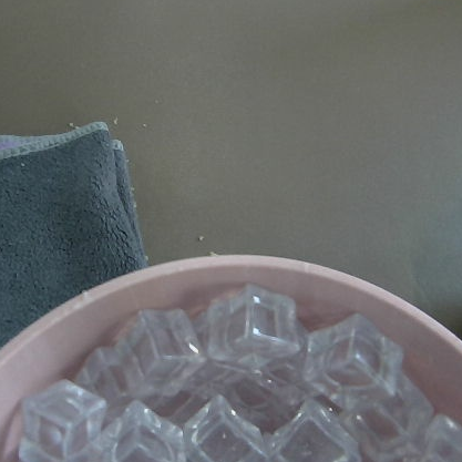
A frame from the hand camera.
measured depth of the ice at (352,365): 16 centimetres
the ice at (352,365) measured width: 3 centimetres
